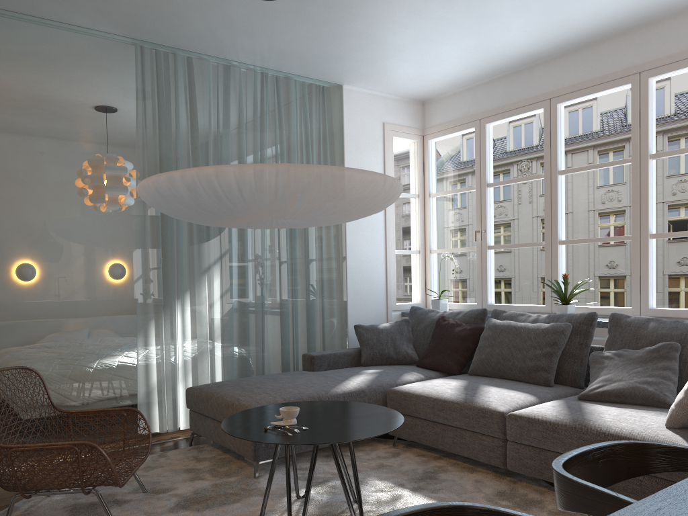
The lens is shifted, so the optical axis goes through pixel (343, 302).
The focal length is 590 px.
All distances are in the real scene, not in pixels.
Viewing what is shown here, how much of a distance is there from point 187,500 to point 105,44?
2958 mm

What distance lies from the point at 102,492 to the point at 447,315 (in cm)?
276

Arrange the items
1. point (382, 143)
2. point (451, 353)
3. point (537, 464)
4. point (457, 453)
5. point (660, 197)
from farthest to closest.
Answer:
1. point (660, 197)
2. point (382, 143)
3. point (451, 353)
4. point (457, 453)
5. point (537, 464)

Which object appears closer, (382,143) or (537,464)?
(537,464)

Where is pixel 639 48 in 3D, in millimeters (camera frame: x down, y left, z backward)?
(-1711, -1994, -4004)

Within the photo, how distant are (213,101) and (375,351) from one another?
2.24m

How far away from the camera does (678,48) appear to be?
3804 mm

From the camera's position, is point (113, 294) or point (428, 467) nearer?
point (428, 467)

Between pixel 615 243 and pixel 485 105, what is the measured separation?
59159 mm

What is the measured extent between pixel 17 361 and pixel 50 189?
109 cm

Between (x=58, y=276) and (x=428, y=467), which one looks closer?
(x=428, y=467)

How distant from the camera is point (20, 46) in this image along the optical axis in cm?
363

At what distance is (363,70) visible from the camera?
476 cm

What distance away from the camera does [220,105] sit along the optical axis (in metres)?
4.42

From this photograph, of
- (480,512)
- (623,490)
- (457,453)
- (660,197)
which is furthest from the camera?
(660,197)

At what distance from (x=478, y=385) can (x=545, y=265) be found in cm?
145

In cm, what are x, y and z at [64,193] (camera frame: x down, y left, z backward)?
(-70, 178, -379)

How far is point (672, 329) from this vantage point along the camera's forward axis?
3302 mm

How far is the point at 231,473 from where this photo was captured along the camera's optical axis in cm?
346

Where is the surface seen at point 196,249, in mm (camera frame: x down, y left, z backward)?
(-387, 1075, -4329)

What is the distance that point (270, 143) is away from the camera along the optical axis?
468 centimetres

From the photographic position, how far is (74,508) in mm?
2957

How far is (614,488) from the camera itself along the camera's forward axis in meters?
2.66
